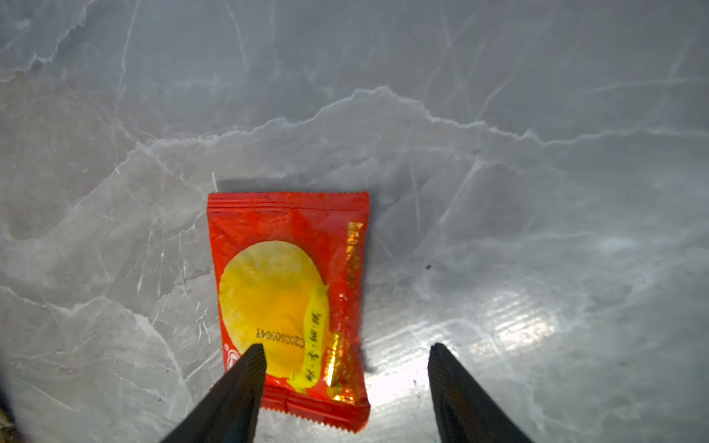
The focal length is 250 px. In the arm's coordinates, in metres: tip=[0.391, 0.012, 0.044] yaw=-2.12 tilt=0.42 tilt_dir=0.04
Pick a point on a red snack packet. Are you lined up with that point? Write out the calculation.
Red snack packet: at (286, 240)
Where the gripper would land: (358, 329)
Error right in the picture ≈ -0.034 m
Error up in the picture ≈ 0.037 m
Picture right, in the arm's axes = (cos(yaw), sin(yaw)) = (cos(-2.12), sin(-2.12)) = (-0.522, -0.853)
Picture up, in the arm's axes = (-sin(yaw), cos(yaw)) = (0.853, -0.522)
Move = error right × picture right + error up × picture up = -0.034 × (-0.522, -0.853) + 0.037 × (0.853, -0.522) = (0.049, 0.010) m
Goal = tip + move = (0.391, 0.012) + (0.049, 0.010) = (0.440, 0.022) m
Length of the move = √(0.049² + 0.010²) = 0.050 m
Lined up (within 0.02 m)? 0.050 ≥ 0.02, so no
